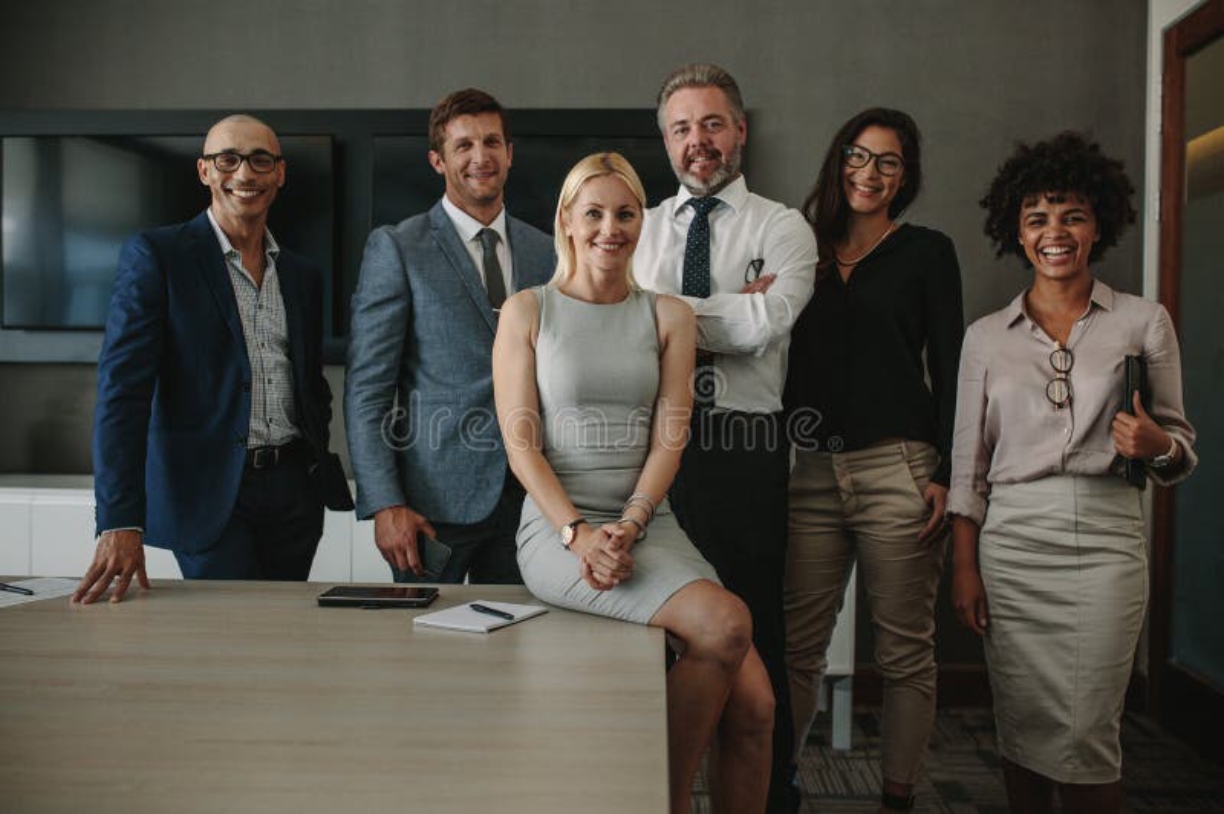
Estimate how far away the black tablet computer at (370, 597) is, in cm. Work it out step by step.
Endpoints: (318, 596), (438, 596)
True span ≈ 20.5 cm
Apparent span = 438 − 318 = 120 px
Focal length ≈ 970 px
Depth = focal length × true span / apparent span = 970 × 20.5 / 120 = 165.7 cm
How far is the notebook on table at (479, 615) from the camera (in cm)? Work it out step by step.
Endpoints: (415, 617), (536, 617)
True span ≈ 19.0 cm
Apparent span = 536 − 415 = 121 px
Depth = focal length × true span / apparent span = 970 × 19.0 / 121 = 152.3 cm
